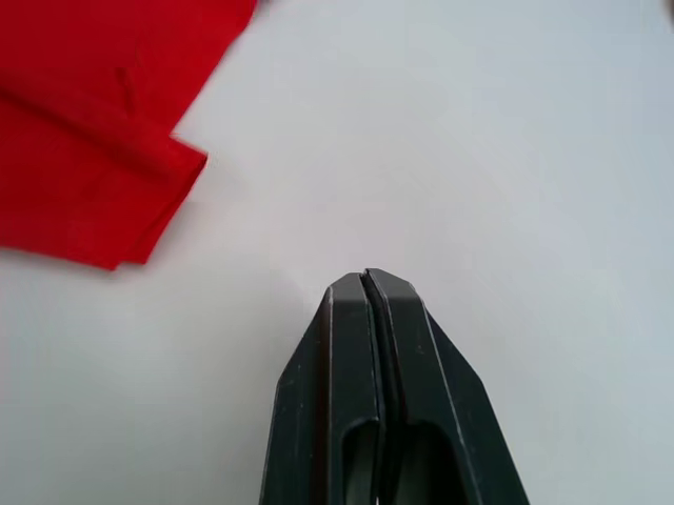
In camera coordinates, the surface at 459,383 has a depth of 2.4 inches.
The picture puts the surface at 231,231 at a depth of 4.8 inches.
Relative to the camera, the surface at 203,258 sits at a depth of 4.6 inches.
